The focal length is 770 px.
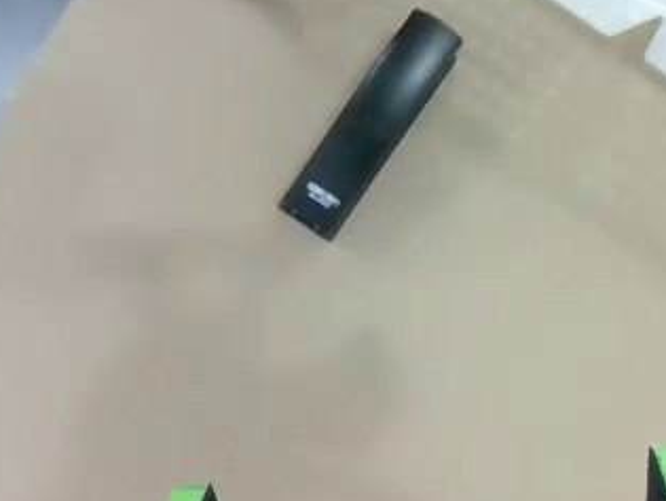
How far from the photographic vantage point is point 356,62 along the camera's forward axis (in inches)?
15.51

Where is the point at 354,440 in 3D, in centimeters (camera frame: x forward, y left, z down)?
(38.7, -1.0, 9.8)

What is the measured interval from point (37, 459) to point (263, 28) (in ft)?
0.843

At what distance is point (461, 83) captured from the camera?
397 millimetres

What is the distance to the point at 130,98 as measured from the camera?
0.386 metres

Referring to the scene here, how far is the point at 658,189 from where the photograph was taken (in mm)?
401

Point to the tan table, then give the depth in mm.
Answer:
(121, 299), 383 mm

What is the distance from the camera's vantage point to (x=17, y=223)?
380mm

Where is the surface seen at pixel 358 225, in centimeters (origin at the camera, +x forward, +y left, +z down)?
(39.1, -1.3, -1.3)

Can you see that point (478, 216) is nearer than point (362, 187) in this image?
No

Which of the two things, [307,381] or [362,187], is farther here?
[307,381]

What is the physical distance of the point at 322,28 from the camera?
1.291 feet

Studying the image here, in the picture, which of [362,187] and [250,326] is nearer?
[362,187]

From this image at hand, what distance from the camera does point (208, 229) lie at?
386 mm

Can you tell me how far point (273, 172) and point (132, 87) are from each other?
0.287 ft

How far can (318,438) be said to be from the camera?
1.267ft

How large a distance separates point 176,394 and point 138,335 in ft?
0.118

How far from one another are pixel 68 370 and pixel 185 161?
124 mm
